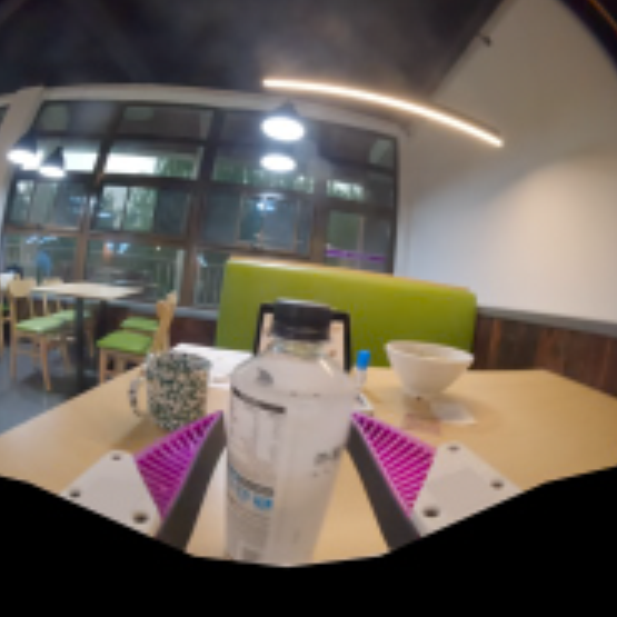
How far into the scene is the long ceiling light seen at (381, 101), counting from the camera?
Somewhere near 1.00 m.
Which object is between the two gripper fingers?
A clear bottle with a black cap
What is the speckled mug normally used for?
Holding drinks
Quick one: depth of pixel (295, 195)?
2.94 m, roughly.
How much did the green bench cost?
Can't tell from the photo
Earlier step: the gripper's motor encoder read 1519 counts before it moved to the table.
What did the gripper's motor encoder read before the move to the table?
The motor encoder read 1519 counts.
